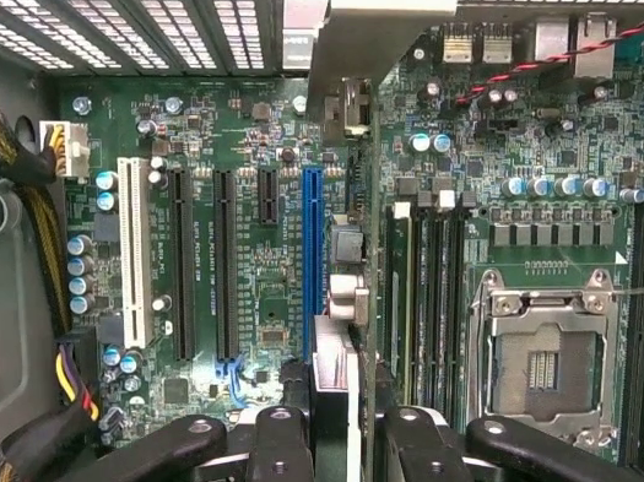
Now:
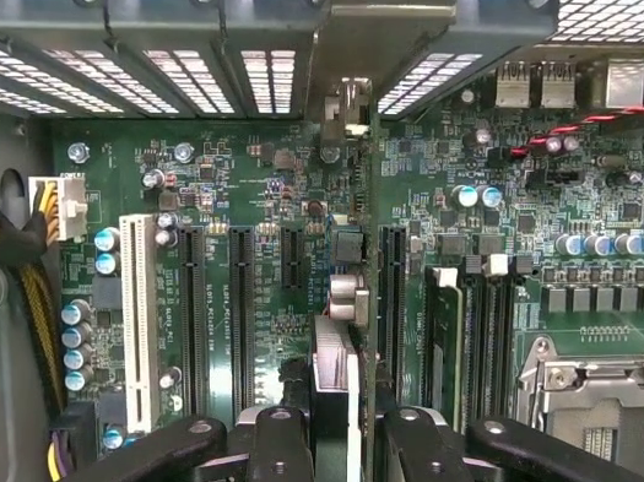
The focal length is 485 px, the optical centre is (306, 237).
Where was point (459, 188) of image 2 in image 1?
[414, 136]
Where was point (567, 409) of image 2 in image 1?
[513, 333]
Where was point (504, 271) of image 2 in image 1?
[452, 205]
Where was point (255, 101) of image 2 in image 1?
[233, 56]
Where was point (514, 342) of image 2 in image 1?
[466, 275]
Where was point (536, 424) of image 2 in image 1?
[487, 349]
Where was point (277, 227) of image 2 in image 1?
[255, 171]
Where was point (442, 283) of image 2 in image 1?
[397, 216]
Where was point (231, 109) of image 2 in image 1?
[213, 65]
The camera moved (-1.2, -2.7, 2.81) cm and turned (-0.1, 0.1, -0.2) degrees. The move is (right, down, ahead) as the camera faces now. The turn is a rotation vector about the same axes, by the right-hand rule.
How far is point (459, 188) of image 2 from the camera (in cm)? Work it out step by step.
Same point in image 1: (414, 136)
Lens distortion: small
Without the rotation = (414, 136) rotated by (0.1, -0.1, 0.2) degrees = (414, 136)
Shift in y = 136 − 188 = -52 px
Pixels from centre = 136 − 237 = -101 px
Depth = (focal length × move down − pixels from centre × move ahead) / shift = (485 × (-2.7) − (-101) × 2.81) / (-52) = (-1309.5 − (-283.81)) / (-52) = -1025.69 / (-52) = 19.7 cm
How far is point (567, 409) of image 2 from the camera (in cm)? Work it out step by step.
Same point in image 1: (513, 333)
Lens distortion: small
Without the rotation = (513, 333) rotated by (0.1, -0.1, 0.2) degrees = (512, 333)
Shift in y = 333 − 409 = -76 px
Pixels from centre = 333 − 237 = 96 px
Depth = (focal length × move down − pixels from centre × move ahead) / shift = (485 × (-2.7) − 96 × 2.81) / (-76) = (-1309.5 − 269.76) / (-76) = -1579.26 / (-76) = 20.8 cm
